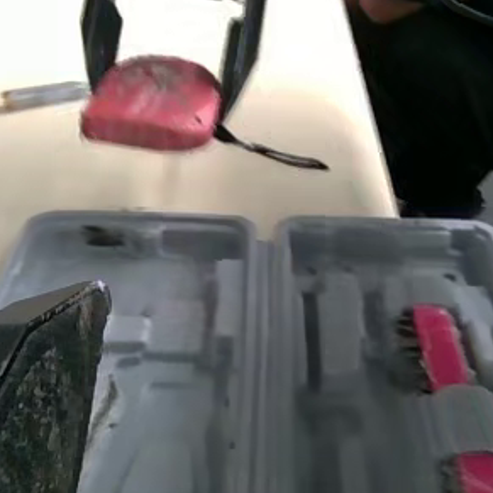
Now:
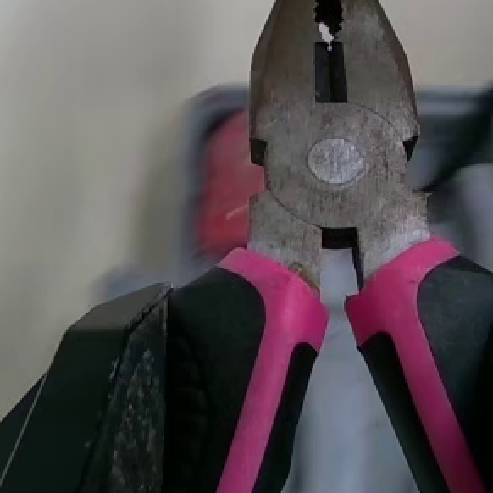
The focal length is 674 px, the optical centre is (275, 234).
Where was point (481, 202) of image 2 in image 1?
[226, 280]
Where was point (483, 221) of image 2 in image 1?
[223, 296]
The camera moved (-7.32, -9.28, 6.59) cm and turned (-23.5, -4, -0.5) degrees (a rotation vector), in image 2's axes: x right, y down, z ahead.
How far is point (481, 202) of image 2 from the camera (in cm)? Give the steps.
Same point in image 1: (226, 280)
Lens distortion: small
With the camera's turn undone = (226, 280) rotated by (23.5, 4, 0.5) degrees = (273, -6)
Shift in x = 273 - 481 = -208 px
Pixels from centre = 273 - 275 = -2 px
Depth = (focal length · move right - pixels from centre · move ahead) / shift = (674 · (-7.32) - (-2) · 6.59) / (-208) = (-4933.68 - (-13.18)) / (-208) = -4920.5 / (-208) = 23.7 cm
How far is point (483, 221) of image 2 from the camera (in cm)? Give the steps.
Same point in image 1: (223, 296)
Lens distortion: small
With the camera's turn undone = (223, 296) rotated by (23.5, 4, 0.5) degrees = (270, 12)
Shift in x = 270 - 483 = -213 px
Pixels from centre = 270 - 275 = -5 px
Depth = (focal length · move right - pixels from centre · move ahead) / shift = (674 · (-7.32) - (-5) · 6.59) / (-213) = (-4933.68 - (-32.95)) / (-213) = -4900.73 / (-213) = 23.0 cm
